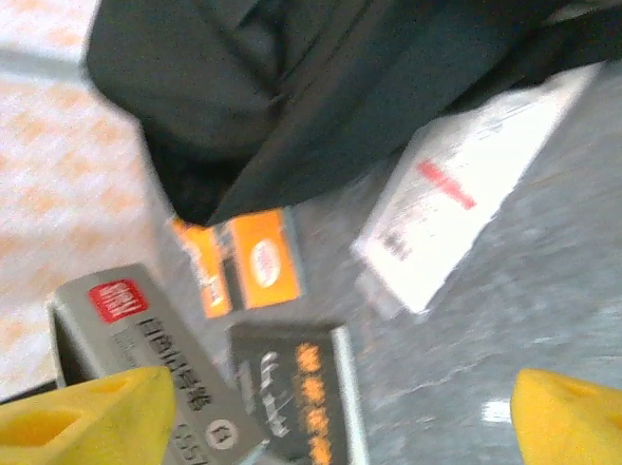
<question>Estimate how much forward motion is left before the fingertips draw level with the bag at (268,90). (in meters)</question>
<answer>0.224 meters.</answer>
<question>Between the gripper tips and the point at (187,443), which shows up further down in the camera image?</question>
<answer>The point at (187,443).</answer>
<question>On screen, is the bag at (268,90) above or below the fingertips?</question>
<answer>Above.</answer>
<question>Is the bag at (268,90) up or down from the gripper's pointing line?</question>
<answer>Up.</answer>
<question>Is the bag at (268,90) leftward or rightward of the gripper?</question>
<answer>Left.</answer>
